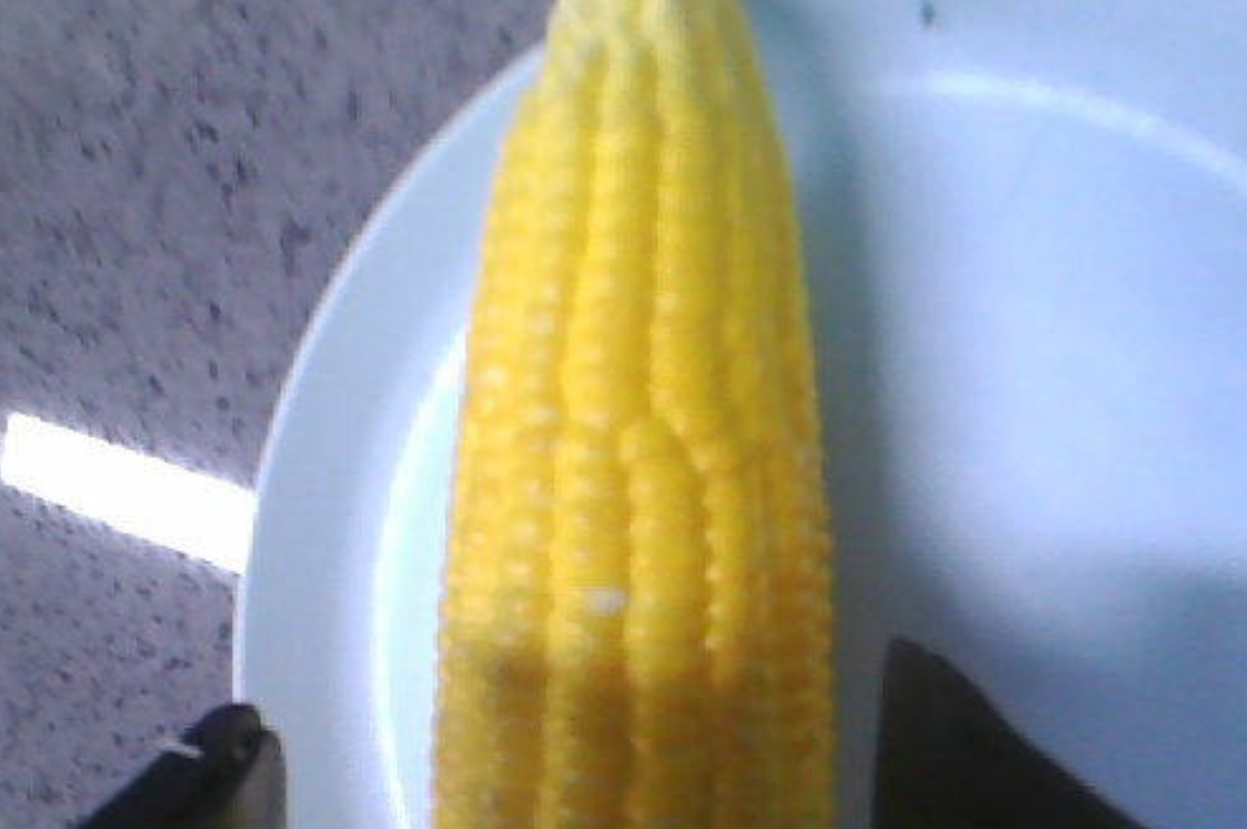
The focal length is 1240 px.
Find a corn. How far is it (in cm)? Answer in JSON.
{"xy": [633, 721], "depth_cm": 13.3}
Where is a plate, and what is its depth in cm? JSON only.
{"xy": [1083, 140], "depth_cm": 15.3}
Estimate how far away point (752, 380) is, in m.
0.138
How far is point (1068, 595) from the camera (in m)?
0.154
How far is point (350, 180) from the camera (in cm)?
22.7
